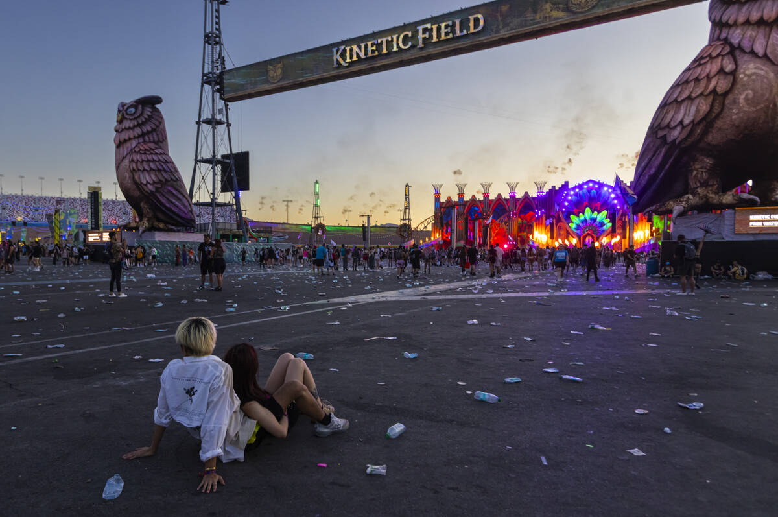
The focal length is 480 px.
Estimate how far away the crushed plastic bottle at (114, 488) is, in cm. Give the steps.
Edges: (118, 474), (109, 500)
Real span ≈ 16.0 cm
Span in pixels = sqrt((118 - 109)^2 + (500 - 474)^2) = 28 px
Depth = focal length * real span / span in pixels = 480 * 16.0 / 28 = 274.3 cm
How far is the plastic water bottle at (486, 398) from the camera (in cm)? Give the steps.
Edges: (473, 394), (499, 399)
Real span ≈ 23.8 cm
Span in pixels = sqrt((499 - 473)^2 + (399 - 394)^2) = 26 px
Depth = focal length * real span / span in pixels = 480 * 23.8 / 26 = 439.4 cm
